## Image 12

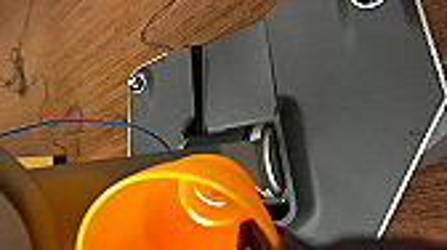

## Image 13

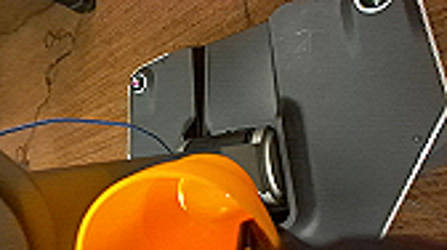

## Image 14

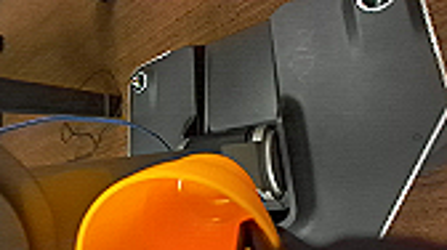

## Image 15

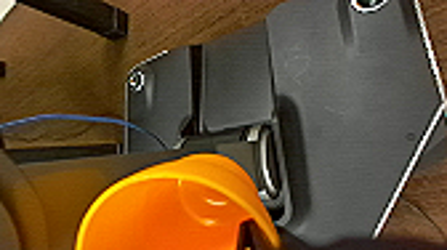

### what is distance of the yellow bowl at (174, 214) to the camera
16.0 cm.

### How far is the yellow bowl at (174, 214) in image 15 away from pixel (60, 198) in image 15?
6.8 cm.

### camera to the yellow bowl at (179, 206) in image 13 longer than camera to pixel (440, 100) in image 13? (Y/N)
N.

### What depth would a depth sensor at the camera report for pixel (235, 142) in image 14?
37.9 cm.

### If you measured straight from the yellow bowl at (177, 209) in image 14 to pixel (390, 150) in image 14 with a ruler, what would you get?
33.4 cm.

